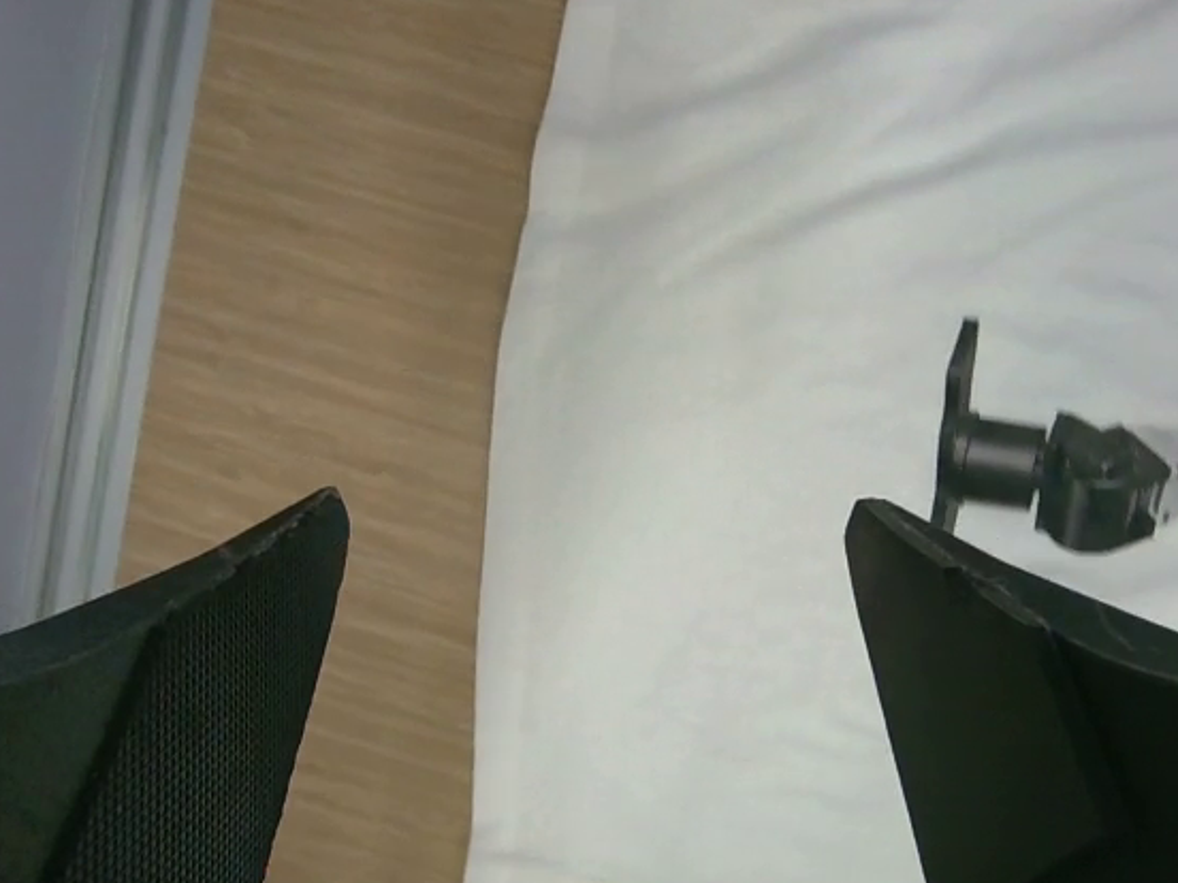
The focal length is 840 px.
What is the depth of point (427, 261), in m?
0.376
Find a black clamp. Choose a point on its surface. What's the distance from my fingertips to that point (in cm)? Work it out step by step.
Where the fingertips would meet: at (604, 510), depth ≈ 14.9 cm
Black clamp: at (1097, 478), depth ≈ 36.2 cm
Forward = object depth − fingertip depth = 36.2 − 14.9 = 21.3 cm
Right of the fingertips ≈ 21.0 cm
Down from the fingertips ≈ 1.3 cm
Straight-line distance = √(forward² + right² + down²) = √(21.3² + 21.0² + 1.3²) = 29.9 cm
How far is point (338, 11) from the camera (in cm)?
36.1
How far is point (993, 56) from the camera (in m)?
0.339
